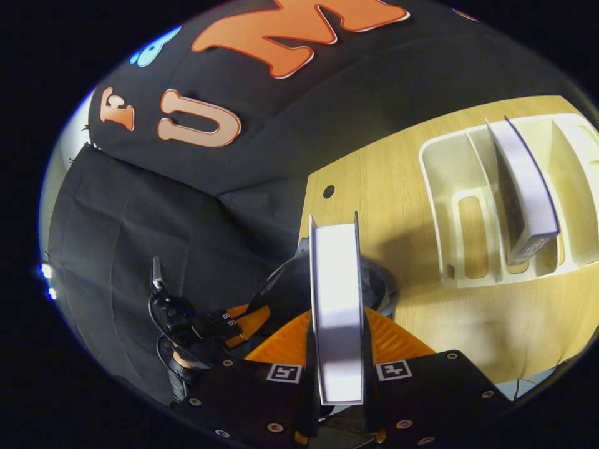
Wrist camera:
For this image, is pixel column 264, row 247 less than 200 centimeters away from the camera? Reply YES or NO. YES.
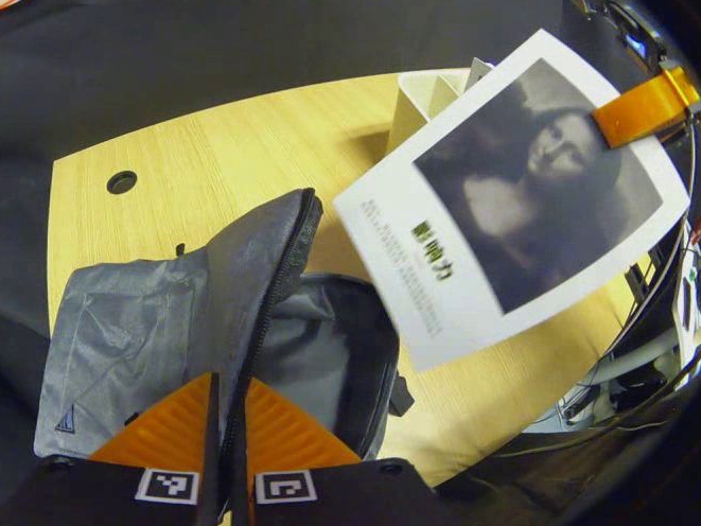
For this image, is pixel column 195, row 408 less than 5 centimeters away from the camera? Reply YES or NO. NO.
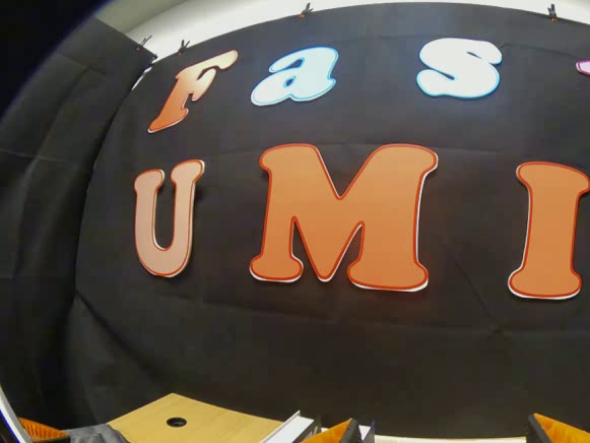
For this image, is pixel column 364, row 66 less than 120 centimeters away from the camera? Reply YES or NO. YES.
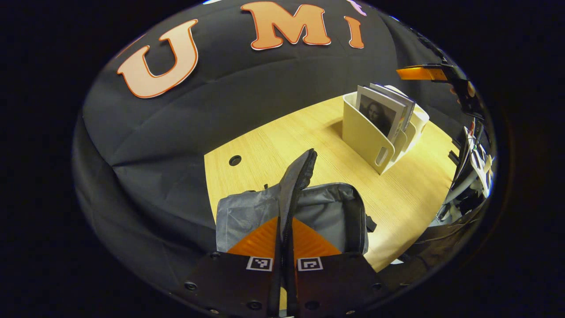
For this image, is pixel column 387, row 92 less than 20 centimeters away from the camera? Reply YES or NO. NO.
